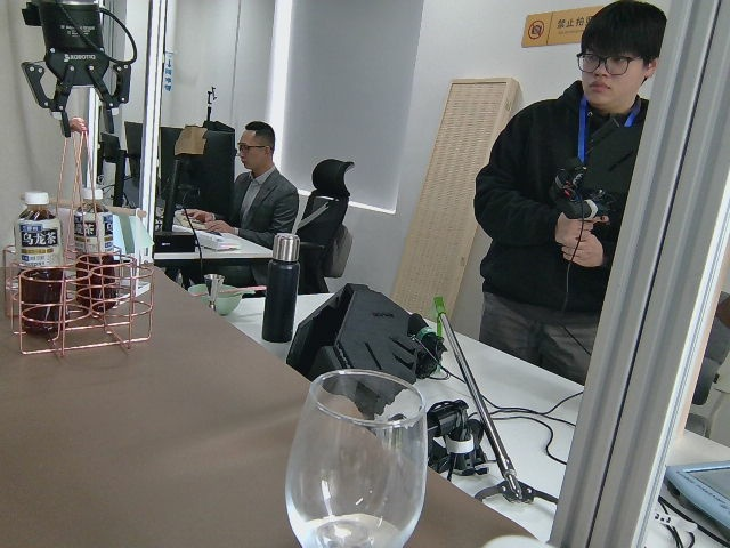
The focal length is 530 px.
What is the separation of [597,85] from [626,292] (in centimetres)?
93.3

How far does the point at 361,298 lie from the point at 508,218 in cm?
54.3

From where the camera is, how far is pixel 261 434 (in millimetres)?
613

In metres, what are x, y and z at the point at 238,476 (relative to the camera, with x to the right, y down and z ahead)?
(-0.128, 0.205, 0.529)

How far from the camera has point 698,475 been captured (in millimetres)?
799

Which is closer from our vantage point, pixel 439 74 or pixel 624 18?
pixel 624 18

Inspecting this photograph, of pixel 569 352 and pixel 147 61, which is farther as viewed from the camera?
pixel 569 352

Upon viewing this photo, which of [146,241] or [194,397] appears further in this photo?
[146,241]

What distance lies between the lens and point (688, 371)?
14.83 inches

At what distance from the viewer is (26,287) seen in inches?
30.51

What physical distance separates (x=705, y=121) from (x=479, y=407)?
645 mm

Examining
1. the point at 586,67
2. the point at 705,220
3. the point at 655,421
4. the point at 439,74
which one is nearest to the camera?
the point at 705,220

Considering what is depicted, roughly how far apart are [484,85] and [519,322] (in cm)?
177.0

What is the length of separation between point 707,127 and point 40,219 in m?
0.822

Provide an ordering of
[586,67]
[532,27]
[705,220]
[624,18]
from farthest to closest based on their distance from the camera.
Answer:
[532,27] > [586,67] > [624,18] > [705,220]

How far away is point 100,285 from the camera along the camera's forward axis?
892mm

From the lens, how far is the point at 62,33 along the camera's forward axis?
0.703 m

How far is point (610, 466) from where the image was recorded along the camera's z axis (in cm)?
40.1

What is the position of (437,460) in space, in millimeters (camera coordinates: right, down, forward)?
(99, 262, 734)

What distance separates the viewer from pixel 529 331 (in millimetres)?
1384

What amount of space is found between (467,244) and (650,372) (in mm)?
2375

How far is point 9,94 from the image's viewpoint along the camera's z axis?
156.7 centimetres

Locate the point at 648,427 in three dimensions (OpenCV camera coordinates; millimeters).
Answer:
(204, 112, 381)
